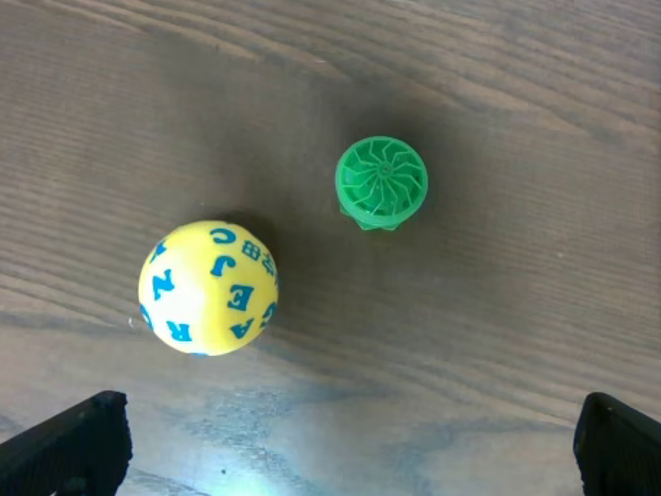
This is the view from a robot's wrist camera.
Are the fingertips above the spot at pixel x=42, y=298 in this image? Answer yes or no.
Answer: No
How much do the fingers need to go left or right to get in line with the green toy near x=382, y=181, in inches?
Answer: Right 0.8 in
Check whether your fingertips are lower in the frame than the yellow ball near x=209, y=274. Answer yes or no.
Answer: Yes
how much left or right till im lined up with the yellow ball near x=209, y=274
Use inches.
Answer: Left 2.3 in
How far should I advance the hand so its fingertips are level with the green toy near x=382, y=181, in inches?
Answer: ~7.0 in
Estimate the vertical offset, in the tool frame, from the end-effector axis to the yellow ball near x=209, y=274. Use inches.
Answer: Down 1.0 in
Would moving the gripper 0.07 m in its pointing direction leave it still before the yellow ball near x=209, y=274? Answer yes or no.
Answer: Yes
